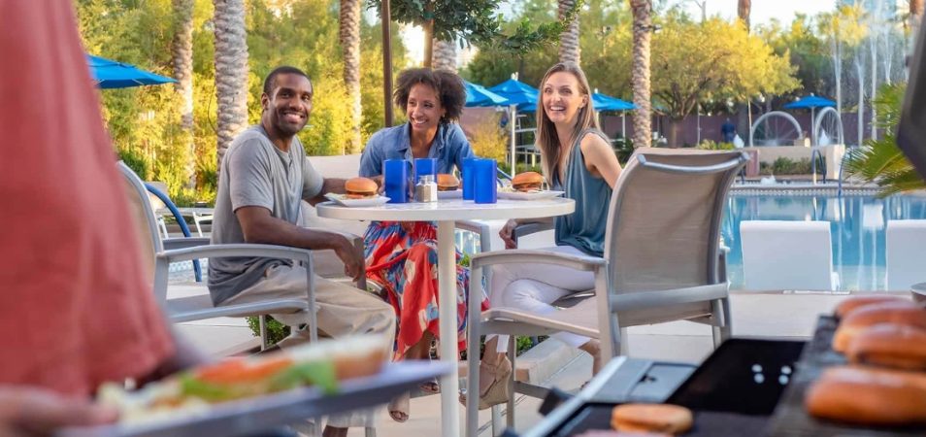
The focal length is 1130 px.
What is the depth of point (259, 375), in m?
0.933
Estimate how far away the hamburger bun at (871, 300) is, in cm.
142.9
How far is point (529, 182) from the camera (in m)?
4.461
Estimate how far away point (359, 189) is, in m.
4.133
